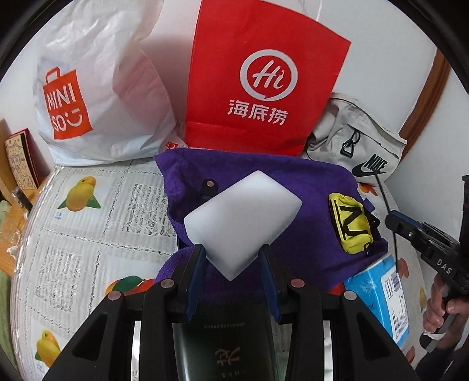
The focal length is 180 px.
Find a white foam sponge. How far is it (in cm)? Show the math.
Location: (243, 219)
Edges: (219, 193), (268, 244)
Size in pixels = √((268 - 219)² + (244 - 193)²) = 71 px
Real size ≈ 4.8 cm
Depth = focal length · real size / size in pixels = 180 · 4.8 / 71 = 12.2 cm
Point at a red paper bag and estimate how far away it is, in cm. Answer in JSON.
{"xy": [264, 82], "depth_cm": 21.6}
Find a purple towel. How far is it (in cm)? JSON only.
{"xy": [316, 188], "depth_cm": 31.4}
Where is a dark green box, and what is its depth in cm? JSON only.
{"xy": [225, 343], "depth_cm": 10.2}
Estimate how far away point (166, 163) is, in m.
0.223
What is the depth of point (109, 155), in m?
0.212
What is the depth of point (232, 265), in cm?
10.6
